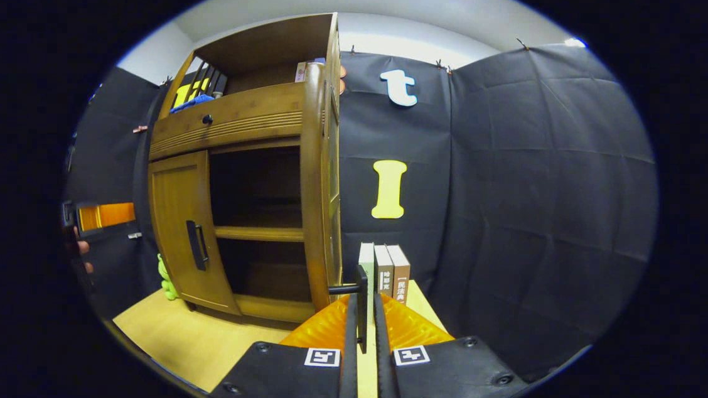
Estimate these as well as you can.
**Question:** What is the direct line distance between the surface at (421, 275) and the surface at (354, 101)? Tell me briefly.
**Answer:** Somewhere around 1.143 metres.

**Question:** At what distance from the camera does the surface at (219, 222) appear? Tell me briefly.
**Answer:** Around 0.447 metres.

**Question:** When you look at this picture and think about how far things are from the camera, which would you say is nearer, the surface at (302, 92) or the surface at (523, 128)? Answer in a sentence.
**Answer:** The surface at (302, 92) is closer.

